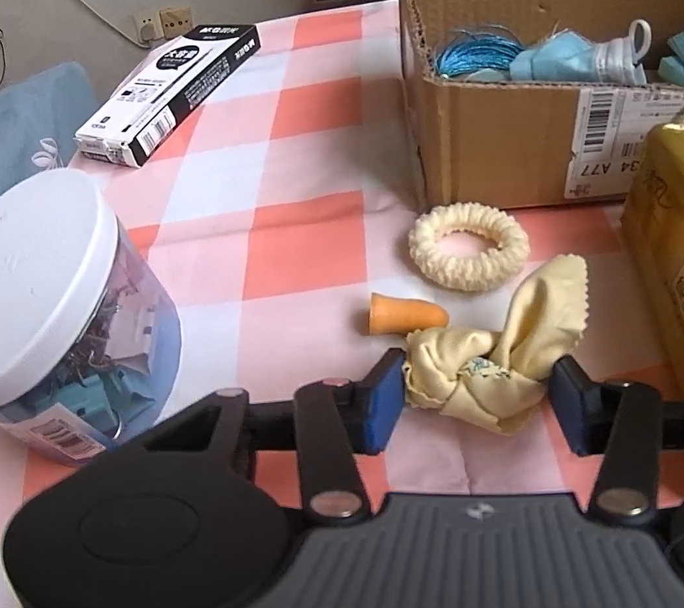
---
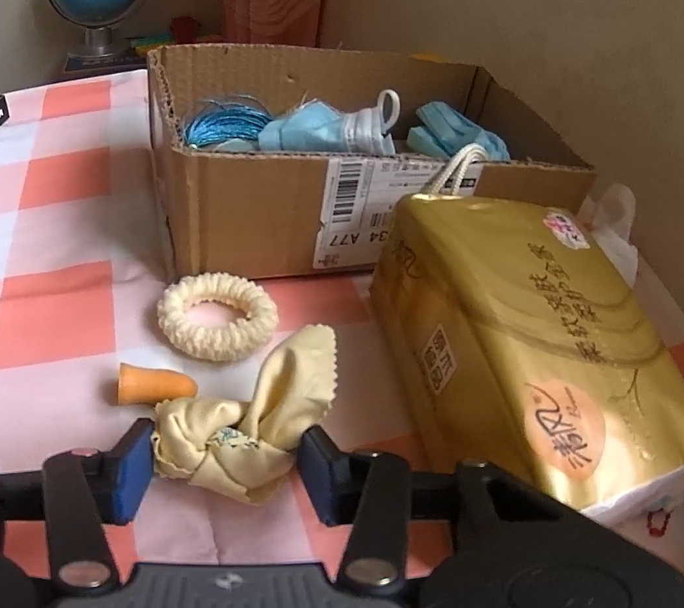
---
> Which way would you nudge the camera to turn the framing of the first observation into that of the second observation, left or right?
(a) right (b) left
a
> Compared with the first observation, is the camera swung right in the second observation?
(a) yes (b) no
a
